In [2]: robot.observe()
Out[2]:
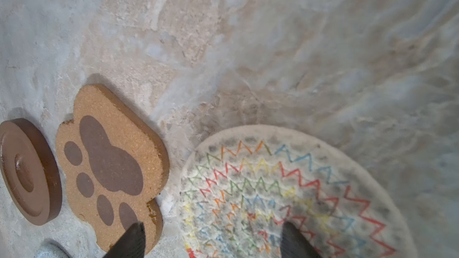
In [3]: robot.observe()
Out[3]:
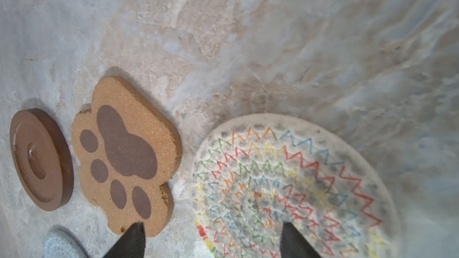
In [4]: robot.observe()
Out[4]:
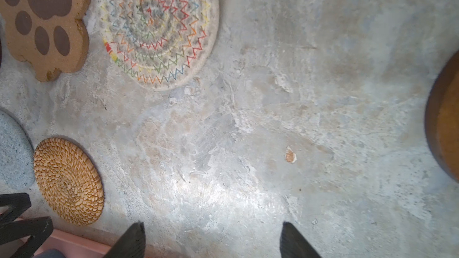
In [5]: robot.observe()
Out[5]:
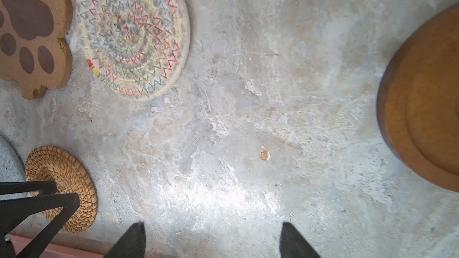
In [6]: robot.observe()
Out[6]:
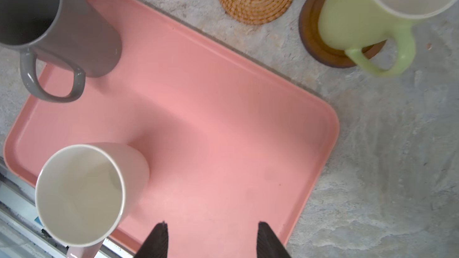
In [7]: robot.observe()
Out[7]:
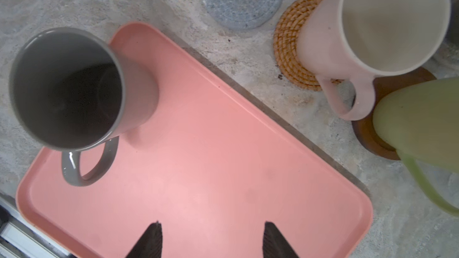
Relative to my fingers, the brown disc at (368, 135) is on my right.
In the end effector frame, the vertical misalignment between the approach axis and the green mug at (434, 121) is 3 millimeters up.
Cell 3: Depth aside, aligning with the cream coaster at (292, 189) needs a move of 44 millimeters to the right and 8 millimeters up.
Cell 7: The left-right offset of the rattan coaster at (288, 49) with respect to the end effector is 101 millimeters to the right.
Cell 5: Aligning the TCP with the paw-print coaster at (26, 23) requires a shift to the left.
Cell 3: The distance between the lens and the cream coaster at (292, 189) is 107 millimeters.
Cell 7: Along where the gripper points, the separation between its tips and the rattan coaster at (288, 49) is 198 millimeters.
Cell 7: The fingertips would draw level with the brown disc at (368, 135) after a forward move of 156 millimeters.
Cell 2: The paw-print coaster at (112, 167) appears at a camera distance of 149 millimeters.
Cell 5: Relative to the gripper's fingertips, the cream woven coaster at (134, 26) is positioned 57 millimeters to the left, 70 millimeters up and 122 millimeters forward.
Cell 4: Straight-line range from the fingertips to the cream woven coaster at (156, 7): 147 millimeters.
